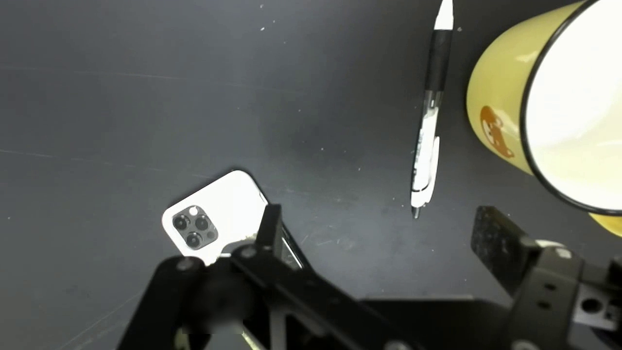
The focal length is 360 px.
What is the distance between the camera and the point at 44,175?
26.2 centimeters
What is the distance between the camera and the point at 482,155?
23.8 centimeters
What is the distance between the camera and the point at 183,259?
10.7 centimeters
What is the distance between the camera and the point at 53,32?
23.2 centimeters
